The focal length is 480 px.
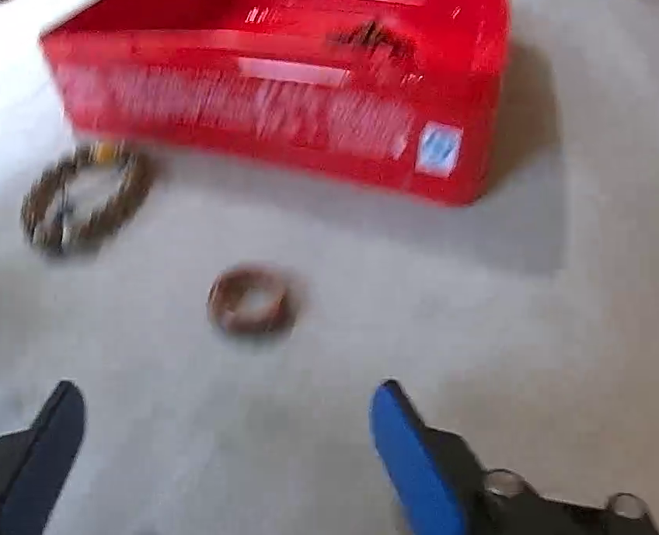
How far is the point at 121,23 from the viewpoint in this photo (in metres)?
0.273

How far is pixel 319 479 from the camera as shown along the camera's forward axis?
136mm

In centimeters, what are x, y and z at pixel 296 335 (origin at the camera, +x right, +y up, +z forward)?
(-1.1, -2.4, 16.8)

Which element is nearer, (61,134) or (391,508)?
(391,508)

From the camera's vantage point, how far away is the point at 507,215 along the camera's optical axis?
0.208 metres

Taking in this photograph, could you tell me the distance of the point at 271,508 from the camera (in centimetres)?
13.0

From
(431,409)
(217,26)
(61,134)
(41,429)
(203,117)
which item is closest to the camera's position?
(41,429)

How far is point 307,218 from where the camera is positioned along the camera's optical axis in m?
0.205

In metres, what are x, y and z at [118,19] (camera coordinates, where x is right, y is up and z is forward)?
(-0.135, 0.172, 0.269)

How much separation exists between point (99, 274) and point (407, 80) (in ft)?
0.487

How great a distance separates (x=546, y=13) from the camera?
1.260 ft

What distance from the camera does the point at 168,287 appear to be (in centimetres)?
18.0

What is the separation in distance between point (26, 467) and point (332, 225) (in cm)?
15.6

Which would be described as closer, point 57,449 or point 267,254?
point 57,449

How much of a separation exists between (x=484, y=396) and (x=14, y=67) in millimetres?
434

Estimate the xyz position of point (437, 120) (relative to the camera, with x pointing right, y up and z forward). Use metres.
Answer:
(0.045, 0.058, 0.182)

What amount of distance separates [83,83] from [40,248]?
0.327 feet

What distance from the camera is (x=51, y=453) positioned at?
7.9 centimetres

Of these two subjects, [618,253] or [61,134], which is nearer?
[618,253]

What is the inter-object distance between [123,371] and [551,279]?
0.173 metres

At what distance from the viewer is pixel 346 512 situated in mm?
130

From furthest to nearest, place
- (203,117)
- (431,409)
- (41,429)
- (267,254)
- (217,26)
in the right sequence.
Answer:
1. (217,26)
2. (203,117)
3. (267,254)
4. (431,409)
5. (41,429)

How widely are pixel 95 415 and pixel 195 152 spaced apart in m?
0.144
